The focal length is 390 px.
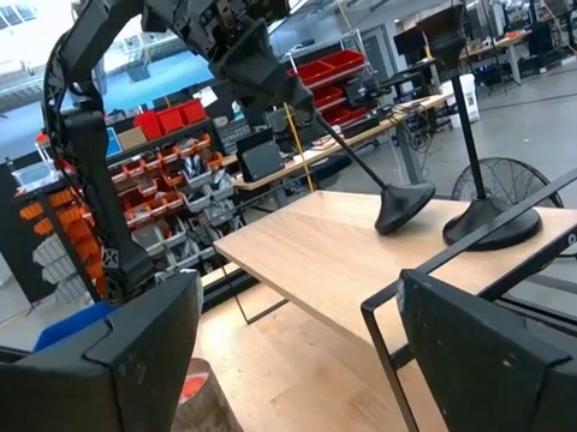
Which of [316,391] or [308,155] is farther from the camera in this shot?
[308,155]

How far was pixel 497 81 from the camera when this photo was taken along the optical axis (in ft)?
19.02

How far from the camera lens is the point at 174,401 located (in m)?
0.09

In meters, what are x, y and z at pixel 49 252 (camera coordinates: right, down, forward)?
(-1.611, 0.248, 2.480)

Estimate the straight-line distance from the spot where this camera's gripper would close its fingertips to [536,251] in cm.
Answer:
23.4

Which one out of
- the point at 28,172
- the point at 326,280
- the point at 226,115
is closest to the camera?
the point at 326,280

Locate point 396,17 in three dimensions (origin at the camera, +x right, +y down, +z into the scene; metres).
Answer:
(1.407, -2.628, 5.218)

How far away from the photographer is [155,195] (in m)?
2.29

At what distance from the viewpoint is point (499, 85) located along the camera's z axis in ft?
19.19

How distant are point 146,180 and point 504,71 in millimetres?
5605

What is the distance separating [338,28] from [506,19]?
2.32 meters

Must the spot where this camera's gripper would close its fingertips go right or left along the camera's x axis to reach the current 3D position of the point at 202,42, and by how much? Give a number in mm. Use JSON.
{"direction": "left", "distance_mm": 90}

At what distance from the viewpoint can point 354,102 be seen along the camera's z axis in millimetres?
5003

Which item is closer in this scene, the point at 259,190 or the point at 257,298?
the point at 257,298

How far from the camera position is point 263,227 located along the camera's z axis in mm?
558

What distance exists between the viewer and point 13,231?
3.79m

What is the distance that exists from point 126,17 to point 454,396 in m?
0.52

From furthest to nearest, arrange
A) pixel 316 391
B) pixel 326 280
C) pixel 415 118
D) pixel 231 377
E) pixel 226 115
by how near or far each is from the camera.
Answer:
pixel 226 115, pixel 415 118, pixel 231 377, pixel 316 391, pixel 326 280

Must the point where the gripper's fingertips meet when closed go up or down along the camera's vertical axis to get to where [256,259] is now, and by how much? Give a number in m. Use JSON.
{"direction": "down", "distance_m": 0.033}

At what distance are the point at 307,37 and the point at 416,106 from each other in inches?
115.33

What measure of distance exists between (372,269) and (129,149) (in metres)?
2.09

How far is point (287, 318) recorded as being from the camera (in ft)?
1.96

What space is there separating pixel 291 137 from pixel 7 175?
2.95 m

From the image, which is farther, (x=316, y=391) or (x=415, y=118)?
(x=415, y=118)

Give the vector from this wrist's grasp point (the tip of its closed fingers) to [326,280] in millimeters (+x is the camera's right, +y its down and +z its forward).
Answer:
(30, 38, 234)

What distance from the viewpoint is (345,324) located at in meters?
0.27

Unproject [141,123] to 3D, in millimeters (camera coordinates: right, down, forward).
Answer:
(-851, -536, 2168)
